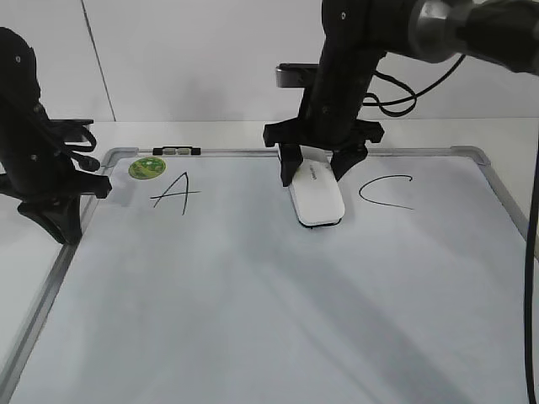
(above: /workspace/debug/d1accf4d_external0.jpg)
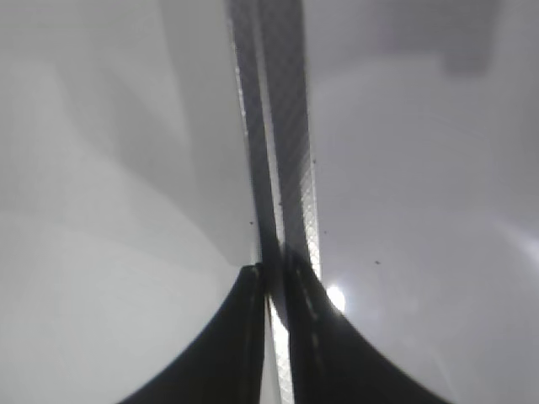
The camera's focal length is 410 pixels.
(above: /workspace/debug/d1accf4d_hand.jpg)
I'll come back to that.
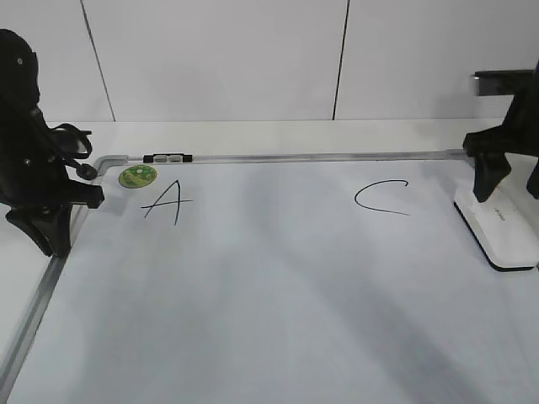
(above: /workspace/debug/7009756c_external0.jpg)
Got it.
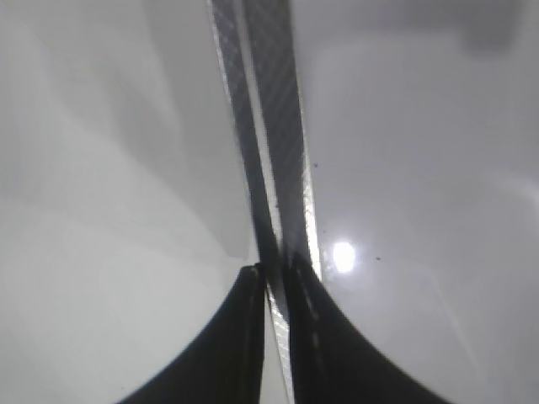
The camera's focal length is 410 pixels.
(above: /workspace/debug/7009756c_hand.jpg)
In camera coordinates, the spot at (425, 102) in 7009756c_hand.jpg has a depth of 10.8 cm.
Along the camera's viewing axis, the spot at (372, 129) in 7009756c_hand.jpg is 11.2 cm out.
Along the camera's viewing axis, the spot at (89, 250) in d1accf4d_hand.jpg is 13.0 cm out.
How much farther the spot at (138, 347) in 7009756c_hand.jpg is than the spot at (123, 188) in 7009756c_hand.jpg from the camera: 3.1 cm.
